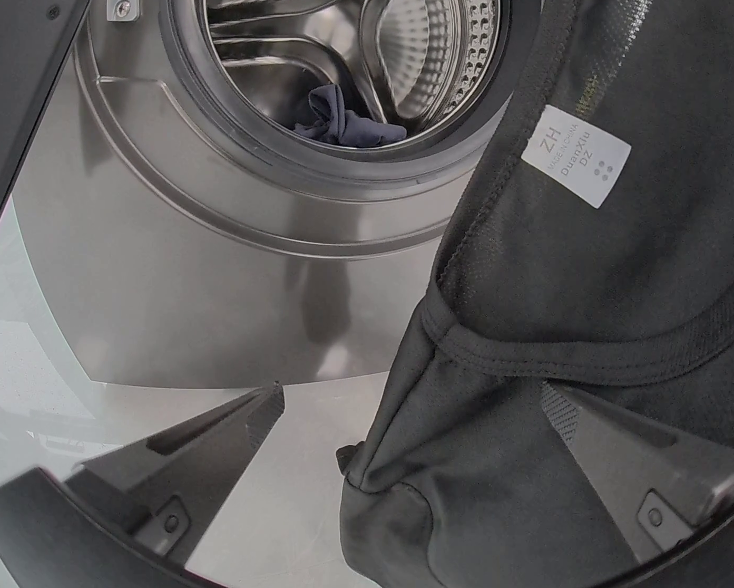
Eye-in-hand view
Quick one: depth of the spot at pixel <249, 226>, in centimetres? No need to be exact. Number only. 22
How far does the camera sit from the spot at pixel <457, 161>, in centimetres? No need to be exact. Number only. 22
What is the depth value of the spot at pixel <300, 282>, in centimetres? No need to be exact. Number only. 27
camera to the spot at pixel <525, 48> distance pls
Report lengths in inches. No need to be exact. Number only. 6
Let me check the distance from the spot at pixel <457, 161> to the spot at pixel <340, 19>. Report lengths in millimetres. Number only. 331
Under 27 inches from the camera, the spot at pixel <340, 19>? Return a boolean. true
